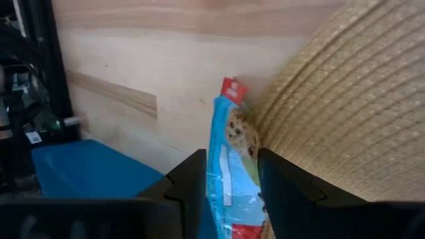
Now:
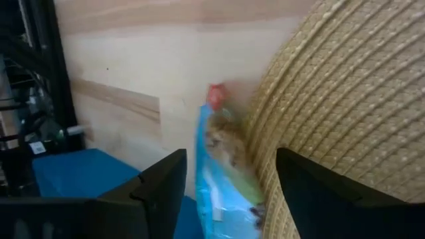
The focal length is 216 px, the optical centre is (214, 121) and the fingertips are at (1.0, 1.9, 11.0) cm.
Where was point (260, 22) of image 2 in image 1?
[263, 36]
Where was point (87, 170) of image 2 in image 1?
[87, 161]
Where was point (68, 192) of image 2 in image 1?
[71, 180]
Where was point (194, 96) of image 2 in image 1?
[191, 96]
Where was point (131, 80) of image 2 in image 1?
[129, 77]
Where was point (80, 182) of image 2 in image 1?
[82, 171]
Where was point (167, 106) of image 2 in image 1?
[164, 104]
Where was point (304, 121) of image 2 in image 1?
[309, 120]
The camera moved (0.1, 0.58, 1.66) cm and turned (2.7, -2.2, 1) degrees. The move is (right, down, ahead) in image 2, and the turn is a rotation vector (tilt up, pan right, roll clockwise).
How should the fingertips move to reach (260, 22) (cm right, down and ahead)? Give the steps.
Same point in image 1: (263, 36)
Lens distortion: small
With the camera's turn undone = (263, 36) rotated by (-2.7, 2.2, -1) degrees = (269, 46)
Disparity in y = 46 − 22 = 24 px
Pixels from centre = 46 − 121 = -75 px
Depth = (focal length × move down − pixels from centre × move ahead) ÷ disparity = (216 × 0.58 − (-75) × 1.66) ÷ 24 = (125.28 − (-124.5)) ÷ 24 = 249.78 ÷ 24 = 10.4 cm
Right of the camera = (x − centre x) × depth ÷ focal length = (260 − 214) × 10.4 ÷ 216 = 2.2 cm
Down from the camera = (y − centre y) × depth ÷ focal length = (22 − 121) × 10.4 ÷ 216 = -4.8 cm
Offset = (right, down, depth) − fingertips = (2.2, -4.8, 10.4) − (1.0, 1.9, 11.0) = (1.2, -6.7, -0.6) cm
Between the fingers? no
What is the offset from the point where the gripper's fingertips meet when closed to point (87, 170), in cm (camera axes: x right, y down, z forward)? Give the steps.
Same point in image 1: (87, 161)
Lens distortion: small, but there's too little parallax to triangulate reliably
Depth by eye ≈ 21.9 cm
Right of the camera = (x − centre x) × depth ÷ focal length = (87 − 214) × 21.9 ÷ 216 = -12.9 cm
Down from the camera = (y − centre y) × depth ÷ focal length = (170 − 121) × 21.9 ÷ 216 = 5.0 cm
Offset = (right, down, depth) − fingertips = (-12.9, 5.0, 21.9) − (1.0, 1.9, 11.0) = (-13.9, 3.1, 10.9) cm
Between the fingers? no
